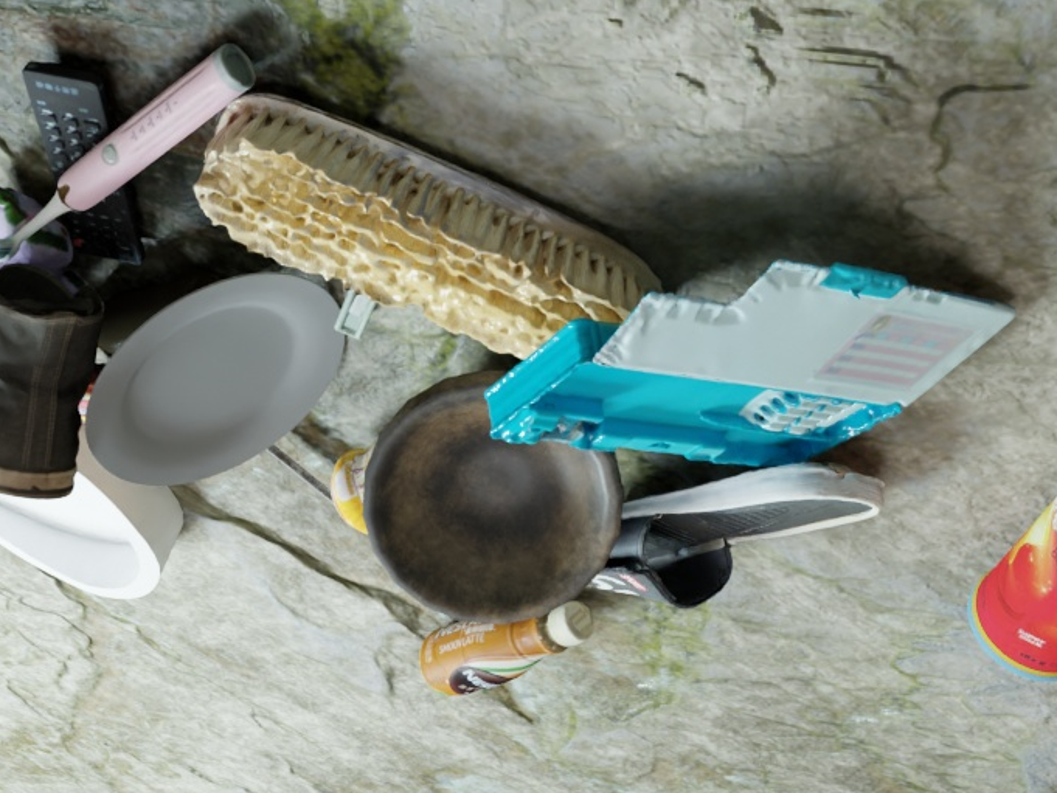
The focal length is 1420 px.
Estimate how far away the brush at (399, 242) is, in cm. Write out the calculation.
Opposite edges: (206, 147), (623, 319)
True size across the view: about 25.0 cm
Size in pixels = sqrt((623 - 206)^2 + (319 - 147)^2) = 451 px
Distance = focal length * true size / size in pixels = 1420 * 25.0 / 451 = 78.7 cm
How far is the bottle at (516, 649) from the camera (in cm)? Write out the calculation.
Opposite edges: (419, 666), (592, 631)
True size across the view: about 14.1 cm
Size in pixels = sqrt((592 - 419)^2 + (666 - 631)^2) = 177 px
Distance = focal length * true size / size in pixels = 1420 * 14.1 / 177 = 113.1 cm
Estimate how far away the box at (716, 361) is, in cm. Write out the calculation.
Opposite edges: (492, 435), (1007, 308)
True size across the view: about 27.9 cm
Size in pixels = sqrt((1007 - 492)^2 + (435 - 308)^2) = 530 px
Distance = focal length * true size / size in pixels = 1420 * 27.9 / 530 = 74.8 cm
